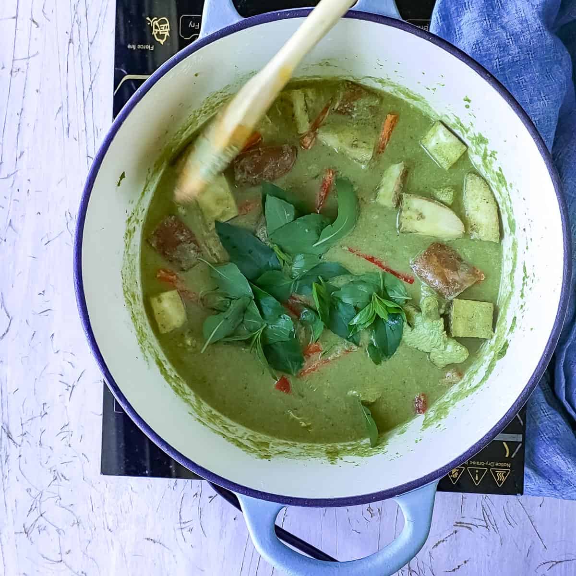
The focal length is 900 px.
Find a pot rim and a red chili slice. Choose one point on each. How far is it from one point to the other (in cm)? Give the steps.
Pot rim: pixel (394, 489), depth ≈ 46.0 cm
Red chili slice: pixel (382, 265), depth ≈ 52.0 cm
Offset in the image plane ≈ 11.6 cm
Depth offset = 52.0 − 46.0 = 6.0 cm
Total distance = √(offset in the image plane² + depth offset²) = √(11.6² + 6.0²) = 13.1 cm
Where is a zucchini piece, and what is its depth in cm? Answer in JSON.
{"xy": [480, 210], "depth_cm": 52.7}
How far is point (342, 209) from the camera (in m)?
0.50
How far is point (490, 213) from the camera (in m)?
0.53
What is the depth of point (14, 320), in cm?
54.1
